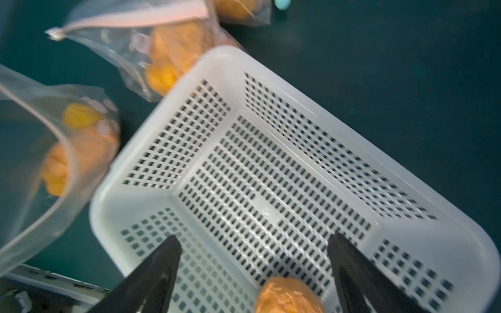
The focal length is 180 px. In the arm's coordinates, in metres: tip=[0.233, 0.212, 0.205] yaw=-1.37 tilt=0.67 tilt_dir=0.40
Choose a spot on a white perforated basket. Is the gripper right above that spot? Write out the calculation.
White perforated basket: pixel (216, 59)
Spot straight below the gripper: (269, 207)
Error right in the image ≈ -0.060 m
Error up in the image ≈ 0.180 m
Image right, in the arm's axes = (cos(yaw), sin(yaw)) = (cos(-1.37), sin(-1.37)) = (0.199, -0.980)
Image up, in the arm's axes = (-sin(yaw), cos(yaw)) = (0.980, 0.199)
Move = error right · image right + error up · image up = -0.060 · (0.199, -0.980) + 0.180 · (0.980, 0.199) = (0.164, 0.095) m
New position = tip + move = (0.233, 0.212) + (0.164, 0.095) = (0.397, 0.307) m
Distance to move = √(0.164² + 0.095²) = 0.190 m
Lined up (within 0.02 m)? 0.190 ≥ 0.02, so no
